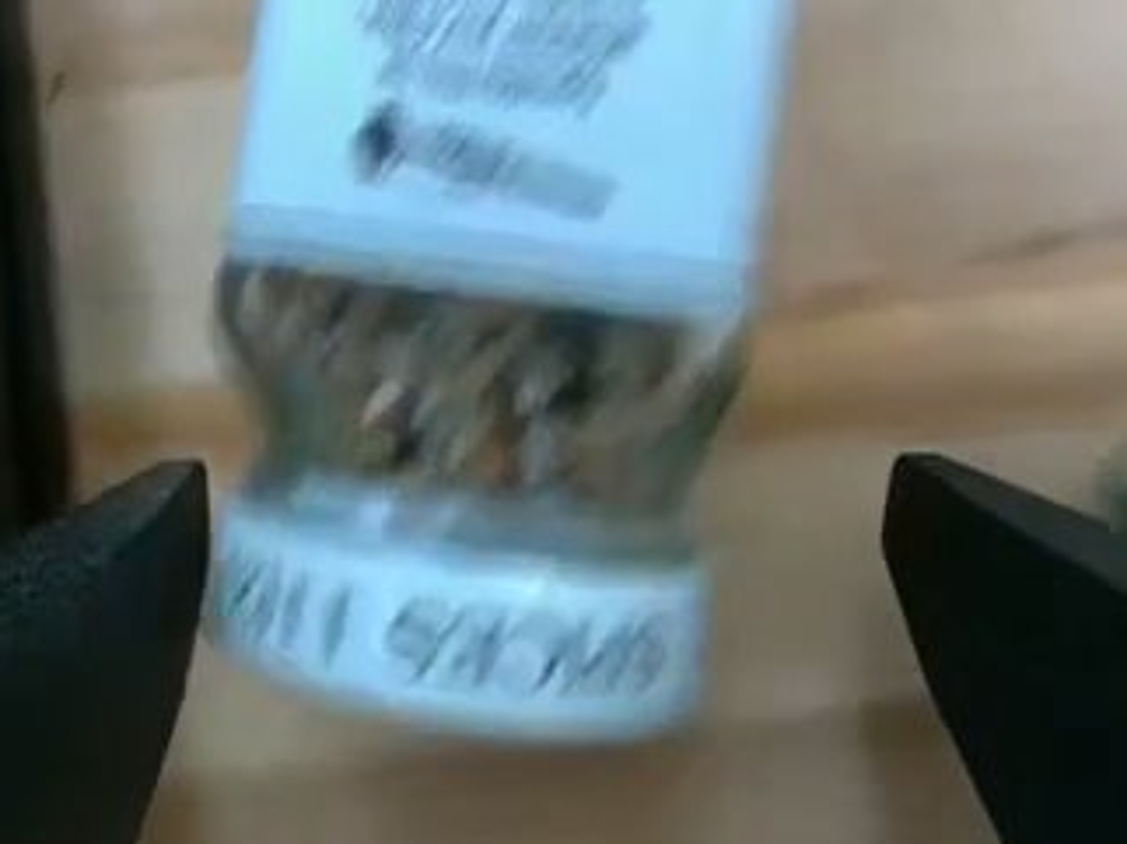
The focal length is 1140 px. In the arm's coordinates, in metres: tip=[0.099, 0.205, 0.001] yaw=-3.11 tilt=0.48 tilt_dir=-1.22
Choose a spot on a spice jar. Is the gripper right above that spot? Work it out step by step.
Spice jar: at (509, 190)
Going straight down, the gripper lands at: (552, 502)
Offset right in the picture: about 0.000 m
Offset up in the picture: about 0.024 m
Picture right, in the arm's axes = (cos(yaw), sin(yaw)) = (cos(-3.11), sin(-3.11)) = (-1.000, -0.032)
Picture up, in the arm's axes = (-sin(yaw), cos(yaw)) = (0.032, -1.000)
Move = offset right * picture right + offset up * picture up = 0.000 * (-1.000, -0.032) + 0.024 * (0.032, -1.000) = (0.001, -0.024) m
Target = tip + move = (0.099, 0.205) + (0.001, -0.024) = (0.100, 0.181) m
Length of the move = sqrt(0.001^2 + (-0.024)^2) = 0.024 m
Lined up (within 0.02 m)? 0.024 >= 0.02, so no
